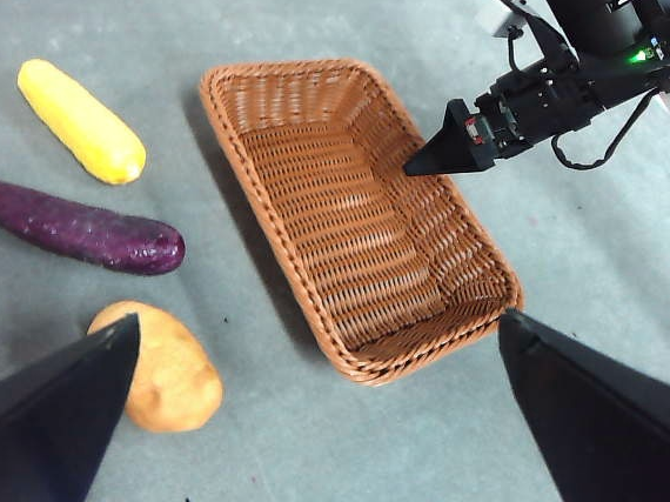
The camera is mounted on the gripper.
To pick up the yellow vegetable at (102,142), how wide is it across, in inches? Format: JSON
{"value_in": 1.6}

